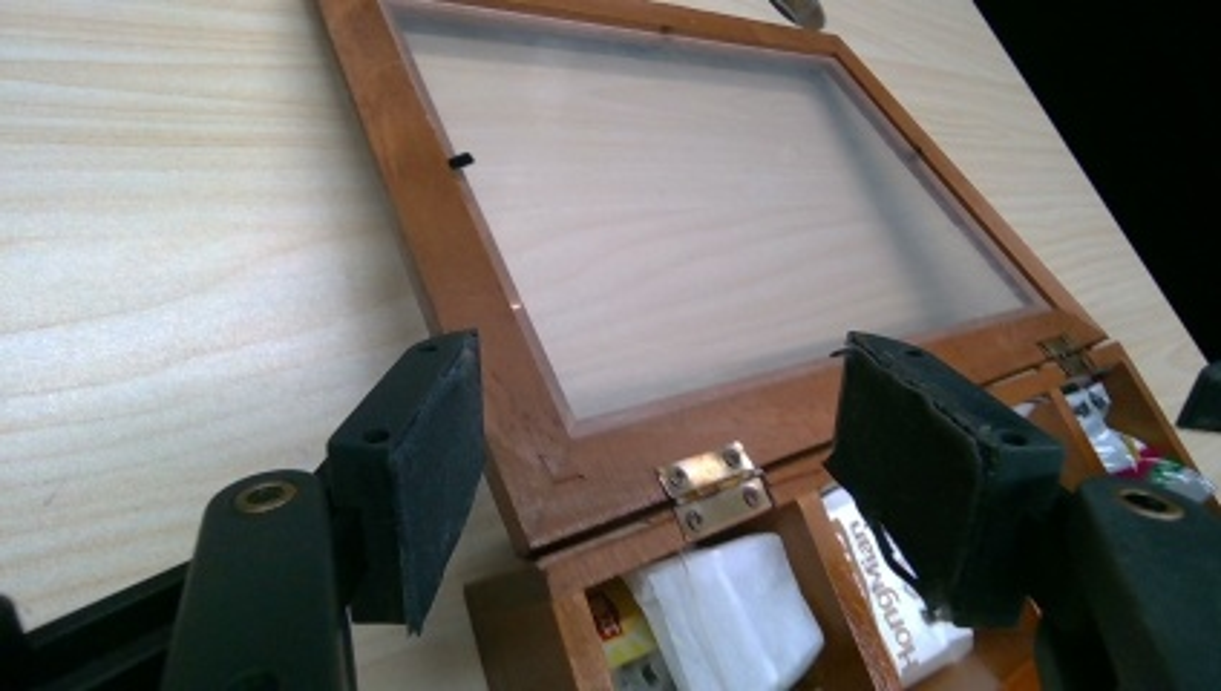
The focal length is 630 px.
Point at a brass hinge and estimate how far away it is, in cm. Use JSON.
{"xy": [715, 482], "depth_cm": 13.2}
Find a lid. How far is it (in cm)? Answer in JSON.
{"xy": [683, 208], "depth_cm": 23.8}
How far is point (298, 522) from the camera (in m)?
0.063
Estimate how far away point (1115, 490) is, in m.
0.064
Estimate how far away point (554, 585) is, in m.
0.107
